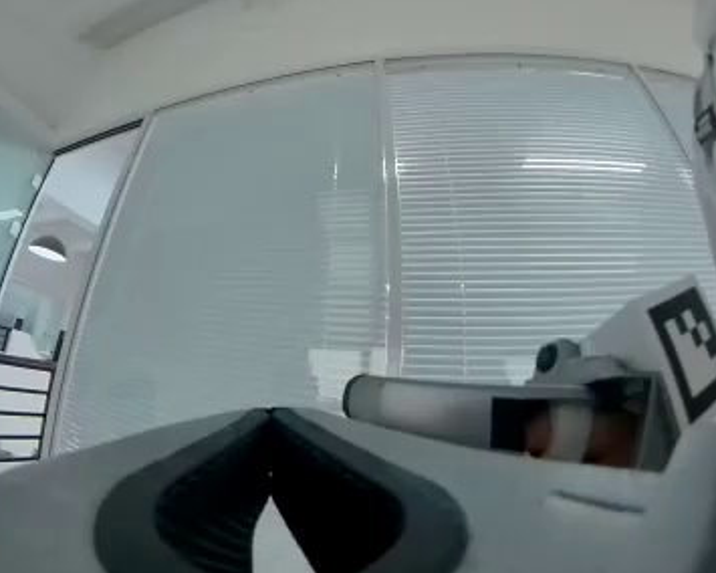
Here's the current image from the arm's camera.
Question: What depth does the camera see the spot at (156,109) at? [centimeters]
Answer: roughly 113.9 centimeters

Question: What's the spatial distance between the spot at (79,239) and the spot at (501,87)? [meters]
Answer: roughly 3.570 meters

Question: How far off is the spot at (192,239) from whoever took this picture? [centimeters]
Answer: roughly 89.7 centimeters

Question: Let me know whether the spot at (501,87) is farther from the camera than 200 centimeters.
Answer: no

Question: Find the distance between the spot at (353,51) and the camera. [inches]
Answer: roughly 42.8 inches

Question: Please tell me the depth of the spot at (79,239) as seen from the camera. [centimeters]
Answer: roughly 223.0 centimeters

